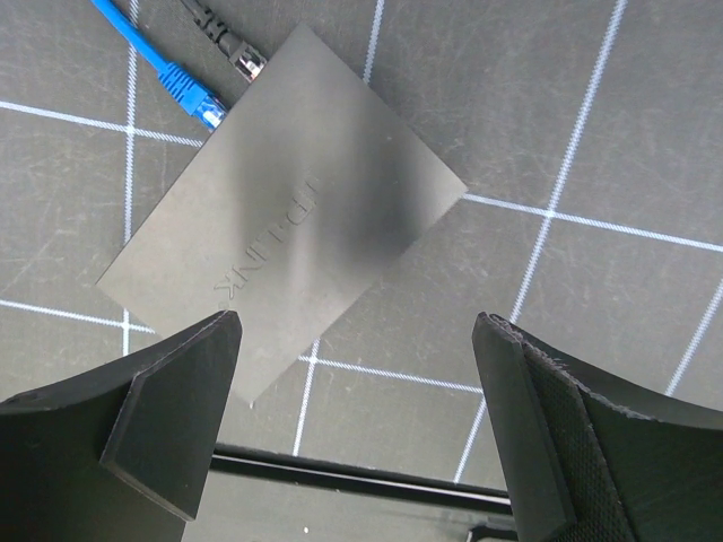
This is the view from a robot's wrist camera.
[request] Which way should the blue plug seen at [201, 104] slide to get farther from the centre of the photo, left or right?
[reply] Left.
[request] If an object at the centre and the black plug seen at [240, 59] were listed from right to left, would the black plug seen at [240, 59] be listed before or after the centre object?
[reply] After.
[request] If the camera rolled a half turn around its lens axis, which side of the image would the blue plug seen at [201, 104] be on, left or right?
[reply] Right.
